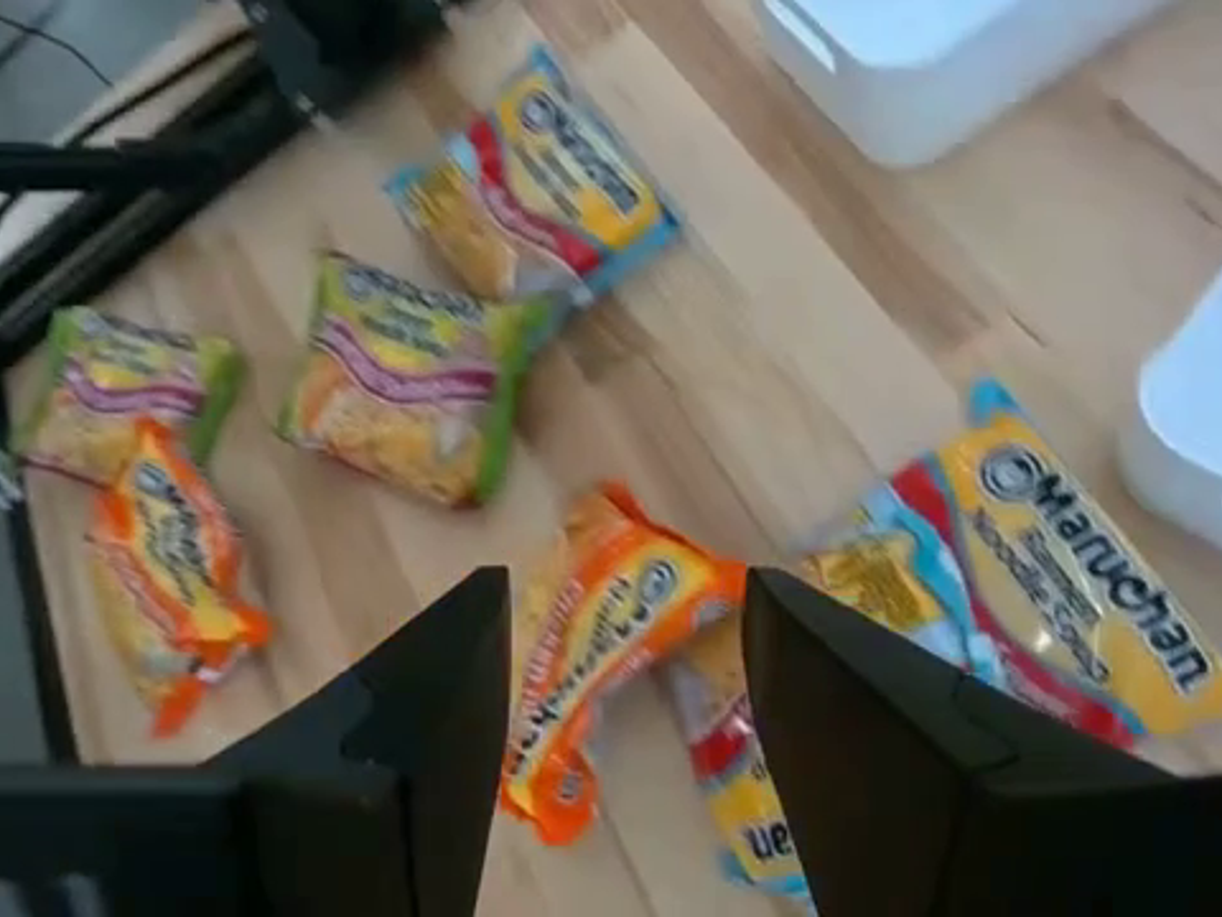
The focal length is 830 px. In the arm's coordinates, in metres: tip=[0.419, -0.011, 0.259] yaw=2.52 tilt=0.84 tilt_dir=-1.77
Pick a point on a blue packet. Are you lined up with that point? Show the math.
Blue packet: at (1065, 599)
Spot straight below the gripper: (846, 731)
Offset right in the picture ≈ 0.080 m
Offset up in the picture ≈ 0.039 m
Picture right, in the arm's axes = (cos(yaw), sin(yaw)) = (cos(2.52), sin(2.52)) = (-0.813, 0.582)
Picture up, in the arm's axes = (-sin(yaw), cos(yaw)) = (-0.582, -0.813)
Move = offset right × picture right + offset up × picture up = 0.080 × (-0.813, 0.582) + 0.039 × (-0.582, -0.813) = (-0.088, 0.015) m
Goal = tip + move = (0.419, -0.011) + (-0.088, 0.015) = (0.331, 0.004) m
Length of the move = √((-0.088)² + 0.015²) = 0.089 m
Lined up (within 0.02 m)? 0.089 ≥ 0.02, so no
